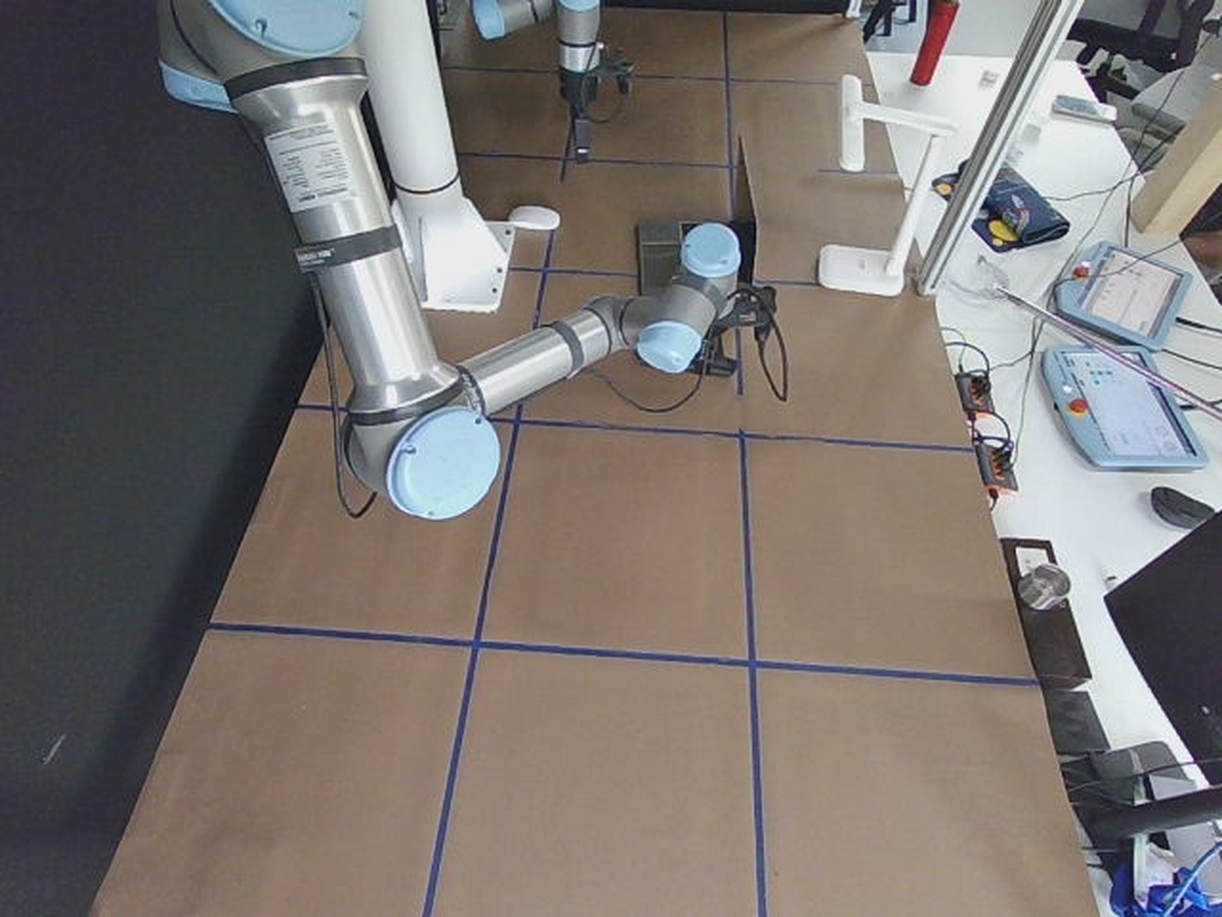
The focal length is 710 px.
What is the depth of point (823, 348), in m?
1.36
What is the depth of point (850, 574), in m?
1.09
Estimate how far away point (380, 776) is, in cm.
92.3
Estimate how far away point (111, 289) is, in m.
0.89
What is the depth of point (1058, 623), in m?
1.08
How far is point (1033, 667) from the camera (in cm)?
100.9
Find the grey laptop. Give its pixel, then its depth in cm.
(659, 245), 150.9 cm
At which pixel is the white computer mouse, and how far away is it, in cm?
(529, 216), 155.3 cm
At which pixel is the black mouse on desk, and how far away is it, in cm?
(1179, 509), 124.9 cm
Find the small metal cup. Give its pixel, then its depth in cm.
(1045, 585), 108.6 cm
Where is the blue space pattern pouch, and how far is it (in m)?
(1012, 214), 1.720 m
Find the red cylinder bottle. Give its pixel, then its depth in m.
(938, 31), 2.010 m
